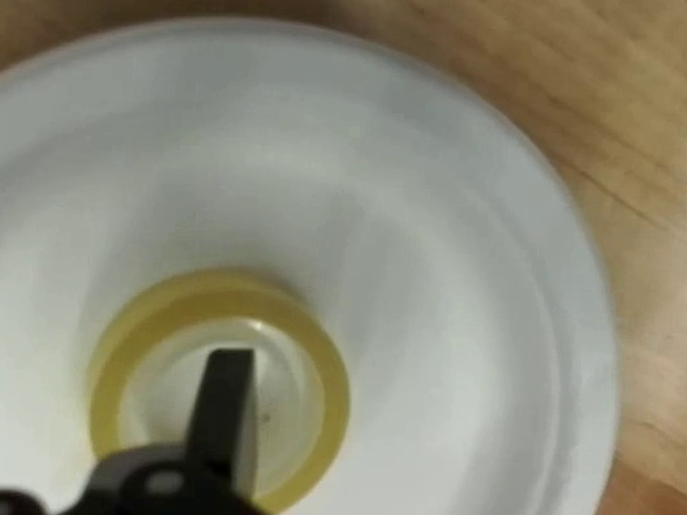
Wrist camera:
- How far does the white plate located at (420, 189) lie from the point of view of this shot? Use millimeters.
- 178 millimeters.
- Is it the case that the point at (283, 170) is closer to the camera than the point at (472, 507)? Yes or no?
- Yes.
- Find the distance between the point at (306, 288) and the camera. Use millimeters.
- 179 millimeters.
